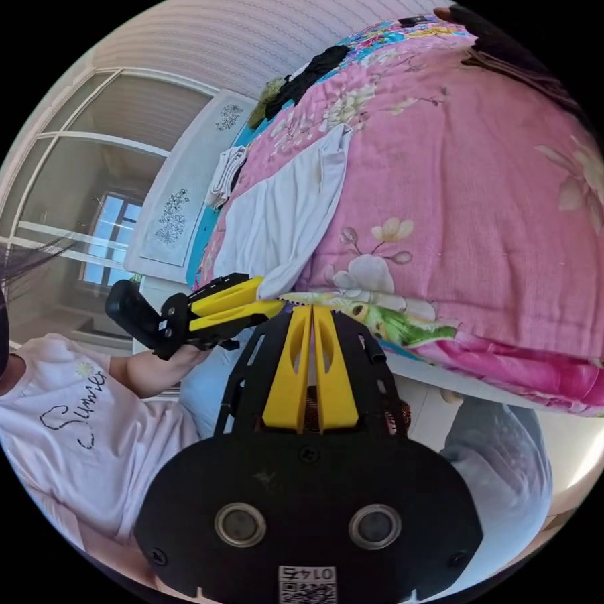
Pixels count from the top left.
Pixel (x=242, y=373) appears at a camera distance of 7.4 cm.
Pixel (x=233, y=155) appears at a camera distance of 68.3 cm.
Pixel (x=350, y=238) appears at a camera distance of 19.3 cm.
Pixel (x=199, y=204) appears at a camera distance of 113.6 cm.
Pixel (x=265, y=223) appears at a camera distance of 34.7 cm.
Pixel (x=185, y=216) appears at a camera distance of 109.8 cm.
